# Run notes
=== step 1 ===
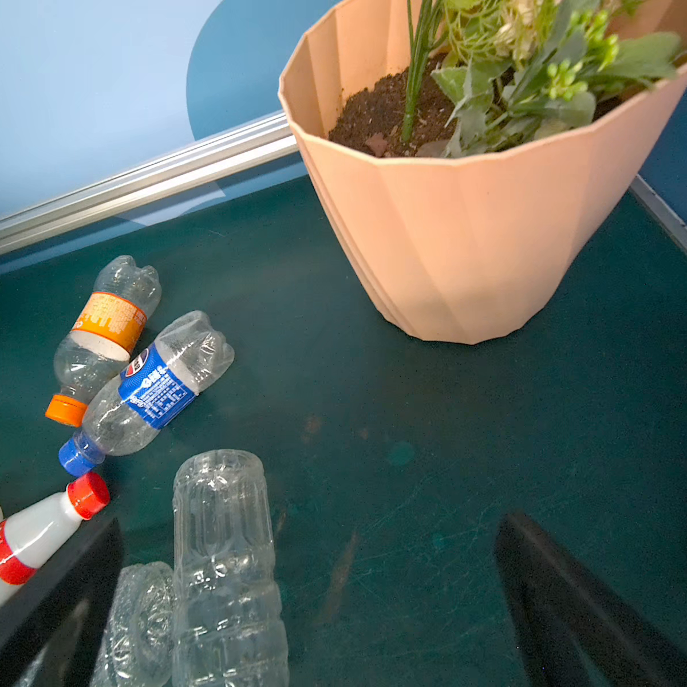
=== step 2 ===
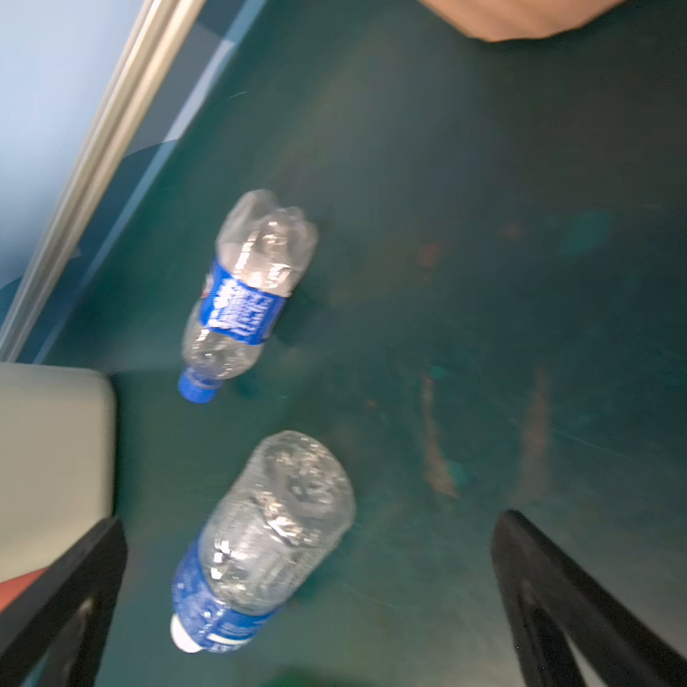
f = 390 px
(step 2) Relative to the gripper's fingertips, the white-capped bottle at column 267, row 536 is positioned 1.3 centimeters left, 9.2 centimeters down and 6.4 centimeters forward.
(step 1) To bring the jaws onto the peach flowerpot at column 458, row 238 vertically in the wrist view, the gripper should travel 3.5 centimeters up.
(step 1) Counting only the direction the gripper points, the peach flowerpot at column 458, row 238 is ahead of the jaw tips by 11.7 centimeters.
